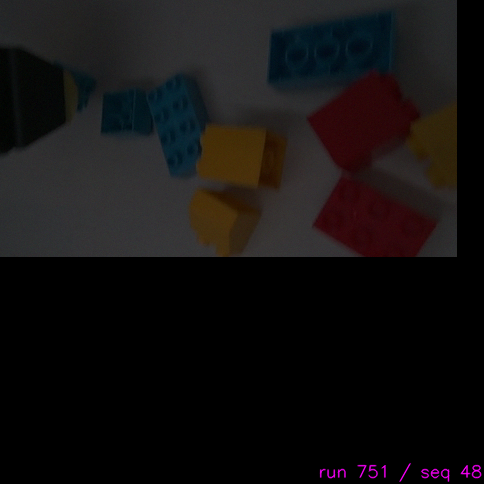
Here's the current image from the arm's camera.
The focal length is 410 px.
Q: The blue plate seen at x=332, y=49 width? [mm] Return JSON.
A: {"estimate_mm": 33}
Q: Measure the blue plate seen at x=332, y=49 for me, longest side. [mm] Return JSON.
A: {"estimate_mm": 64}
